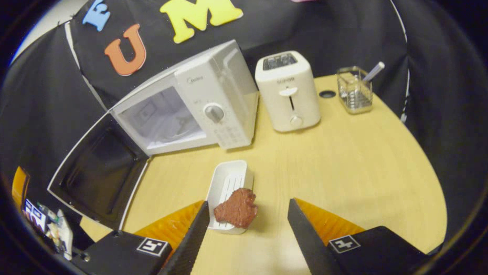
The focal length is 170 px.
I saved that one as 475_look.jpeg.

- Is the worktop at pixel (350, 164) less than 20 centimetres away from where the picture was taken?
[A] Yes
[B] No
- B
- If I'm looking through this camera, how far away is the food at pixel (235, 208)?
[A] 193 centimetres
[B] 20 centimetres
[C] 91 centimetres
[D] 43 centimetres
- B
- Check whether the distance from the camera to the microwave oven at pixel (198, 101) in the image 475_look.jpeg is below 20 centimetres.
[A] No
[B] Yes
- A
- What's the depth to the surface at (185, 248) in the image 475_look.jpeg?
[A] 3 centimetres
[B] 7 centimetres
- B
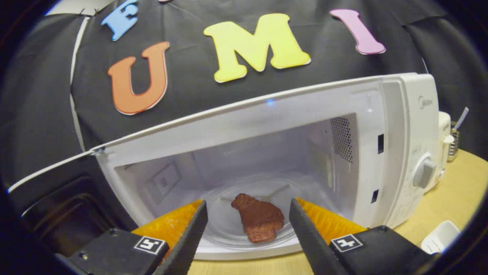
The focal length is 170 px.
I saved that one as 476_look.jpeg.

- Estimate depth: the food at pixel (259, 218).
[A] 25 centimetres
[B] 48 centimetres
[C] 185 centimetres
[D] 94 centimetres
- A
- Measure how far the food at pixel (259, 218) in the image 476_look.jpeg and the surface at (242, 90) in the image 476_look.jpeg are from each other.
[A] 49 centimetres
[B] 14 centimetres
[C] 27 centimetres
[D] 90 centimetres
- A
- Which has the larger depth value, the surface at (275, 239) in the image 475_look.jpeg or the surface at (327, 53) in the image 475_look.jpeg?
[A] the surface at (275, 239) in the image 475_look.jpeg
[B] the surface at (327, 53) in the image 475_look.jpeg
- B
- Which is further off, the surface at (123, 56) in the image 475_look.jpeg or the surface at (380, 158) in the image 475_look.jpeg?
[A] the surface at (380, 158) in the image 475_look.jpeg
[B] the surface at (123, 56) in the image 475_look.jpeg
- B
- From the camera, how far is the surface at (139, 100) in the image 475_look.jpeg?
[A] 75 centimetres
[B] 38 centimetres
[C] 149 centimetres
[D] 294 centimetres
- B
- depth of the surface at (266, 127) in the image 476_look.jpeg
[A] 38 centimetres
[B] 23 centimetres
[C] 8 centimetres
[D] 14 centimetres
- D
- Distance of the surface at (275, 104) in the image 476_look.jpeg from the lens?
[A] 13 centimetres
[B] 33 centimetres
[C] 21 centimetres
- A
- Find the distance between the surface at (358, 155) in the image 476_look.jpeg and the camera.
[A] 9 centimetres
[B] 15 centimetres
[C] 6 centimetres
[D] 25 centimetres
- B
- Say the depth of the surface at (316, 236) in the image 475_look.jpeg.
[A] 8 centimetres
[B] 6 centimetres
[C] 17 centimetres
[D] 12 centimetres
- A
